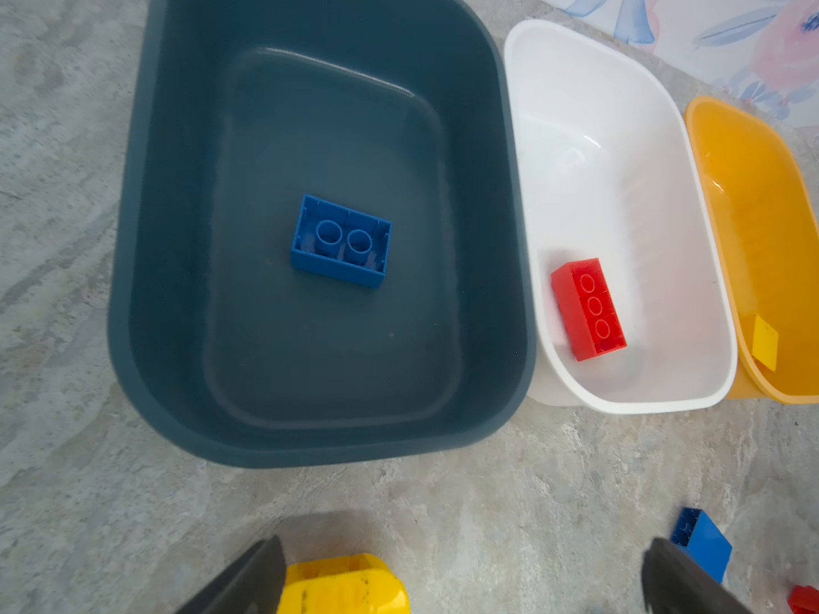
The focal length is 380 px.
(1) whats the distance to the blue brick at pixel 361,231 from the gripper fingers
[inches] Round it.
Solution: 6 inches.
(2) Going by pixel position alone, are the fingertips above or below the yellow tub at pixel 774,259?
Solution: Below.
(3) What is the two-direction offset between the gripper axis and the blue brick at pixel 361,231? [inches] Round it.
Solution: 2 inches to the left, then 2 inches up.
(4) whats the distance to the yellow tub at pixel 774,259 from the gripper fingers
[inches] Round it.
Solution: 17 inches.
